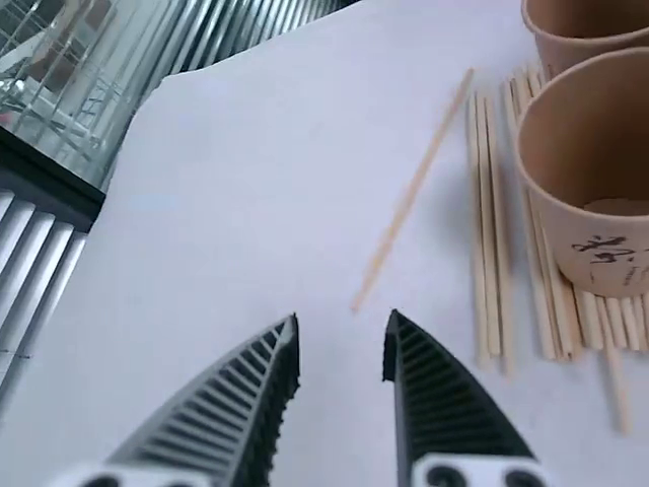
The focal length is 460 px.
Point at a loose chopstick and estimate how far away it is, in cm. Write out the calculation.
Position in the image: (411, 193)
Edges: (353, 311), (472, 69)
Span in the image = √((472 - 353)² + (311 - 69)²) = 270 px
Actual span ≈ 18.8 cm
Depth = focal length · actual span / span in the image = 460 · 18.8 / 270 = 32.0 cm
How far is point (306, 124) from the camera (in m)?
0.37
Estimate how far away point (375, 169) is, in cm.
32.4
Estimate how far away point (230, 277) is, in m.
0.34
